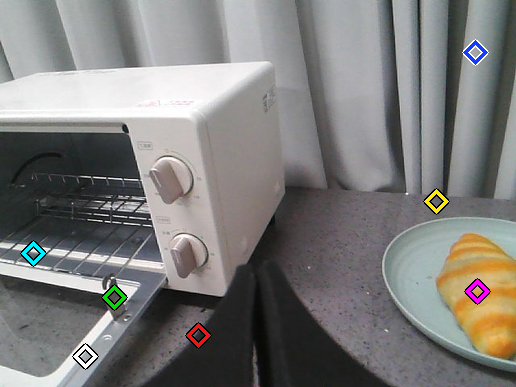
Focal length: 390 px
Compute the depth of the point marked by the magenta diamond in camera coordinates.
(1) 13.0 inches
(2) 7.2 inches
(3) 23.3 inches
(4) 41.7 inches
1
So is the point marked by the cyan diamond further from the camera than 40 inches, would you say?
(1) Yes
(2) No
2
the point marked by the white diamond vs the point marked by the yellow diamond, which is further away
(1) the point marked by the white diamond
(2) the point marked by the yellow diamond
2
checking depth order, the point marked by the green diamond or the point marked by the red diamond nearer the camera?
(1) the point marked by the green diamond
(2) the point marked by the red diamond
2
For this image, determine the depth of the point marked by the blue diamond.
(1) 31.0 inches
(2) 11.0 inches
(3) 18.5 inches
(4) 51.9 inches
3
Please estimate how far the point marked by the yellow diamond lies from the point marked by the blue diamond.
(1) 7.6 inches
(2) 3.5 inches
1
